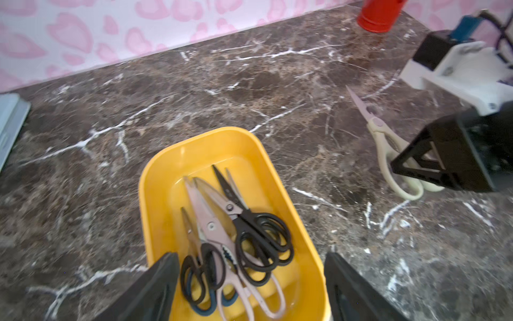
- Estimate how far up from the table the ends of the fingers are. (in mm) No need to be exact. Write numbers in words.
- one hundred sixty-eight millimetres
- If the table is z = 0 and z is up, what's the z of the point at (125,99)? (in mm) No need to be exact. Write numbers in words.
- zero millimetres
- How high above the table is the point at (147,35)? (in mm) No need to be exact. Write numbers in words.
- thirty millimetres
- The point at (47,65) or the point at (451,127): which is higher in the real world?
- the point at (451,127)
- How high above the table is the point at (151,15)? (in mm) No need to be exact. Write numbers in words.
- sixty-four millimetres
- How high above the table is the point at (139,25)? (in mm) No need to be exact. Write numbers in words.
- fifty-one millimetres
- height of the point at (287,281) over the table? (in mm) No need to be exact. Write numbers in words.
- zero millimetres
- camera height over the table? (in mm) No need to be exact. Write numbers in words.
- two hundred seventy-five millimetres
